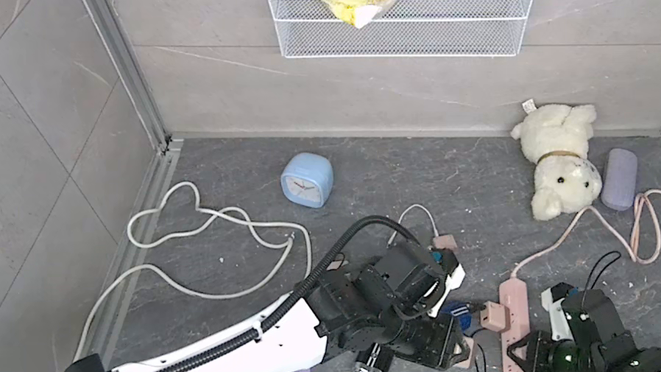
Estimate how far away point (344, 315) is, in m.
0.526
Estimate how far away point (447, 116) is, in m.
1.222
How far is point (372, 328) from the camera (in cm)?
54.9
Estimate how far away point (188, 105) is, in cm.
120.5
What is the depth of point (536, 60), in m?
1.111
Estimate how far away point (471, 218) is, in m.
1.091
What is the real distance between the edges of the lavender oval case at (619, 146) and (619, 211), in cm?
16.4
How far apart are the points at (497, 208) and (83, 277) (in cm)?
78.7
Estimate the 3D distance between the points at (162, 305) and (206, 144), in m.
0.399
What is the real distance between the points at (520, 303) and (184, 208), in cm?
69.2
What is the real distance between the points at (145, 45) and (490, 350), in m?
0.893
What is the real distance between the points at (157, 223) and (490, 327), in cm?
68.7
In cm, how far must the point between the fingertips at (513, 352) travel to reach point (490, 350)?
4.5
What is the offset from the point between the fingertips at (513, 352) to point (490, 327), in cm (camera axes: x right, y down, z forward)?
-3.6, -3.9, 0.9
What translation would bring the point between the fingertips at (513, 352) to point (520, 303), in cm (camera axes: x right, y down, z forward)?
2.2, -7.2, 4.0
